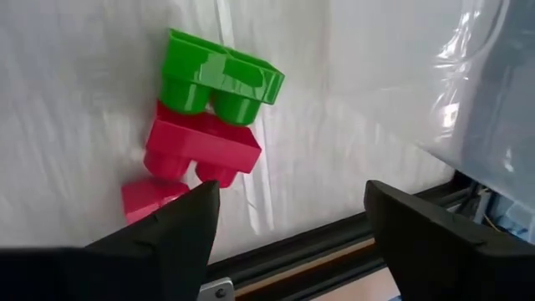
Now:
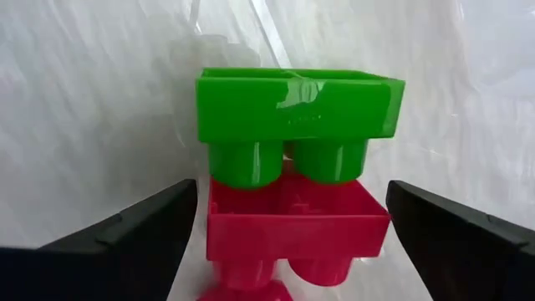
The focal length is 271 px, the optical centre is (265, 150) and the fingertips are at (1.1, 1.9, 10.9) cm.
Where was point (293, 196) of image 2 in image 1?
[208, 125]
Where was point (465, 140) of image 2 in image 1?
[321, 125]
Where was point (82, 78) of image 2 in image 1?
[80, 5]
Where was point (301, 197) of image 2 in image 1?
[213, 127]
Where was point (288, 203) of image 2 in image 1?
[204, 128]
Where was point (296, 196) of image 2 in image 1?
[210, 125]
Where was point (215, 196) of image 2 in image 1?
[159, 111]
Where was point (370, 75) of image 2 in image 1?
[270, 66]
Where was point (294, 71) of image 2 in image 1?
[229, 49]
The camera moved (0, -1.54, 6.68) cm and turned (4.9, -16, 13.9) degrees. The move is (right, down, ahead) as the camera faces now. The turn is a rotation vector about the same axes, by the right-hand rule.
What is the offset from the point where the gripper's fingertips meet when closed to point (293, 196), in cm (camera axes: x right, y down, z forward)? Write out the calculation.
Same point in image 1: (208, 125)
Lens distortion: small
Corrected for the turn = (208, 125) rotated by (-4.9, 16, -13.9) degrees = (282, 153)
Parallax in y = 153 - 196 = -43 px
Pixels from centre = 153 - 150 = 3 px
Depth = (focal length · move down - pixels from centre · move ahead) / parallax = (271 · (-1.54) - 3 · 6.68) / (-43) = (-417.34 - 20.04) / (-43) = -437.38 / (-43) = 10.2 cm
Right of the camera = (x - centre x) · depth / focal length = (293 - 265) · 10.2 / 271 = 1.1 cm
Down from the camera = (y - centre y) · depth / focal length = (196 - 150) · 10.2 / 271 = 1.7 cm
From the fingertips = (right, down, depth) - fingertips = (1.1, 1.7, 10.2) - (1.1, 1.9, 10.9) = (0.0, -0.2, -0.7) cm
Between the fingers? yes
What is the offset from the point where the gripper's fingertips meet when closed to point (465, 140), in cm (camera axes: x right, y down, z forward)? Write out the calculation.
Same point in image 1: (321, 125)
Lens distortion: small
Corrected for the turn = (321, 125) rotated by (-4.9, 16, -13.9) degrees = (400, 123)
Parallax in x = 400 - 465 = -65 px
Pixels from centre = 400 - 265 = 135 px
Depth = (focal length · move right - pixels from centre · move ahead) / parallax = (271 · 0 - 135 · 6.68) / (-65) = (0 - 901.8) / (-65) = -901.8 / (-65) = 13.9 cm
Right of the camera = (x - centre x) · depth / focal length = (465 - 265) · 13.9 / 271 = 10.3 cm
Down from the camera = (y - centre y) · depth / focal length = (140 - 150) · 13.9 / 271 = -0.5 cm
From the fingertips = (right, down, depth) - fingertips = (10.3, -0.5, 13.9) - (1.1, 1.9, 10.9) = (9.2, -2.4, 3.0) cm
Between the fingers? no
